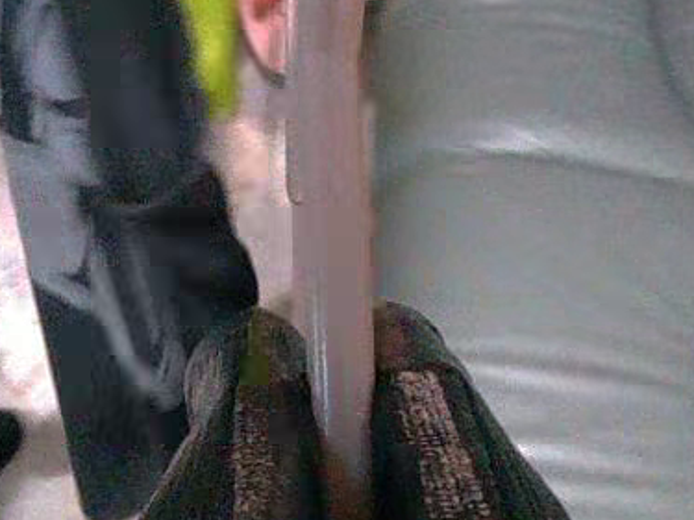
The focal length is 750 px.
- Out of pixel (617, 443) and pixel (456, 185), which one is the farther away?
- pixel (456, 185)
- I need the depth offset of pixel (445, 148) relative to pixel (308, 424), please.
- 49.6 centimetres
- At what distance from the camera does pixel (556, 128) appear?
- 56.4 centimetres
